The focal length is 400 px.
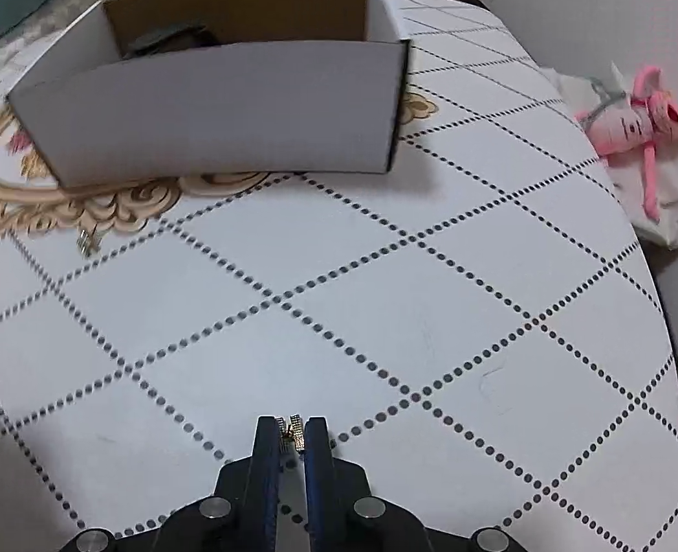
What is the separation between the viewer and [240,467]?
91 mm

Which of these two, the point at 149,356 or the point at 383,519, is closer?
the point at 383,519

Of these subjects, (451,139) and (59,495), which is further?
(451,139)

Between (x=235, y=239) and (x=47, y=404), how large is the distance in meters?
0.103

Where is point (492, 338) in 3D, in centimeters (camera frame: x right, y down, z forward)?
(5.9, 2.2, 14.3)

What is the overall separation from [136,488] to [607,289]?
0.696ft

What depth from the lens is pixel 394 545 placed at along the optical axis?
63 mm

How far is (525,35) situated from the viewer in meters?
1.032

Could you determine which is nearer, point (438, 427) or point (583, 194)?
point (438, 427)

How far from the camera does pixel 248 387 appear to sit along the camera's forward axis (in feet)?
0.421

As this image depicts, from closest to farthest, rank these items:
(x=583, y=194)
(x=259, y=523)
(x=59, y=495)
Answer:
(x=259, y=523), (x=59, y=495), (x=583, y=194)

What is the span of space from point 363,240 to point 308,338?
4.8cm

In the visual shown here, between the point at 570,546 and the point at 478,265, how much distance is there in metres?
0.117

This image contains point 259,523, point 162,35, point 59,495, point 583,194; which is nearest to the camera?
point 259,523

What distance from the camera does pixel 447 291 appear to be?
15.2 cm

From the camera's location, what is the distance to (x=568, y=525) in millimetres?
106

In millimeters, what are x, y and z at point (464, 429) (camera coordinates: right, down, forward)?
(44, 51, 124)

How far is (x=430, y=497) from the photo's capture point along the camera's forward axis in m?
0.112

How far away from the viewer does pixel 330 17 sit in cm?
21.2

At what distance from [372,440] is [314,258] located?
7.3 centimetres

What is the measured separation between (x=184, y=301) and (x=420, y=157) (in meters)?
0.131

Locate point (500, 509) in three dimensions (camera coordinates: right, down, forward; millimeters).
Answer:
(57, 75, 110)

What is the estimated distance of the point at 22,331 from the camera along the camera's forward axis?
133 millimetres
